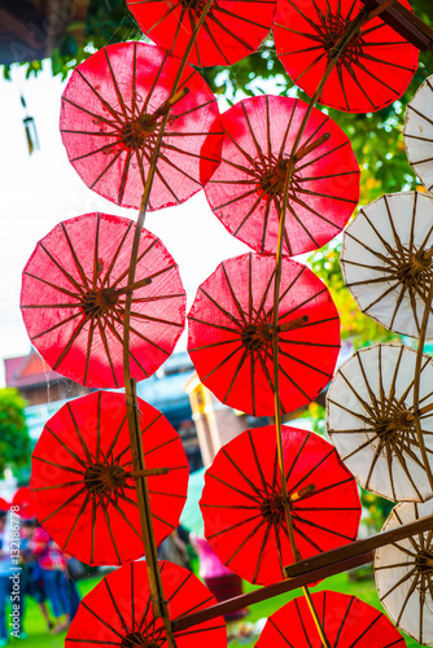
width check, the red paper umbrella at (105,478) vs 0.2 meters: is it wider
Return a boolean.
True

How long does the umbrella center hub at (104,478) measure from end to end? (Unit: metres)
0.11 meters end to end.

